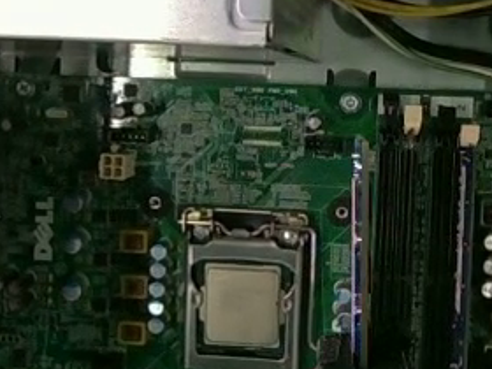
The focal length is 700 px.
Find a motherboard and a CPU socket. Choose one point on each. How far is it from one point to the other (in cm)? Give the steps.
Motherboard: pixel (169, 236), depth: about 27.9 cm
CPU socket: pixel (252, 259), depth: about 27.3 cm
Gap across the image: about 3.5 cm
Depth gap = 27.9 - 27.3 = 0.6 cm
Total distance = sqrt(gap across the image^2 + depth gap^2) = sqrt(3.5^2 + 0.6^2) = 3.6 cm
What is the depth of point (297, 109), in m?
0.28
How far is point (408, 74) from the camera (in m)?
0.28
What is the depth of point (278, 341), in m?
0.27
